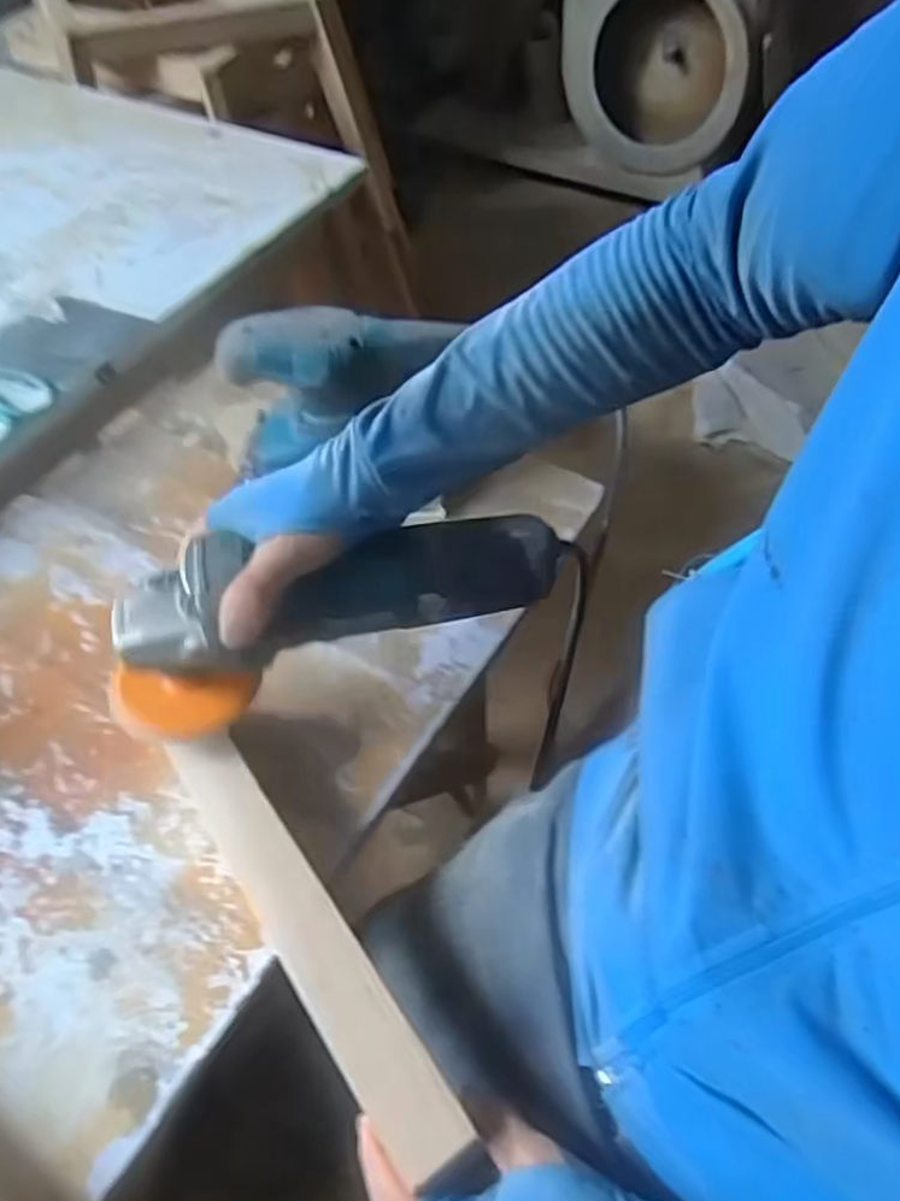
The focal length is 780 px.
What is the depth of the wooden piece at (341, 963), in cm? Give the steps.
Edges: (193, 741), (459, 1188)
Physical size ≈ 28.9 cm
Apparent size = √((459 − 193)² + (1188 − 741)²) = 520 px
Depth = focal length × physical size / apparent size = 780 × 28.9 / 520 = 43.4 cm
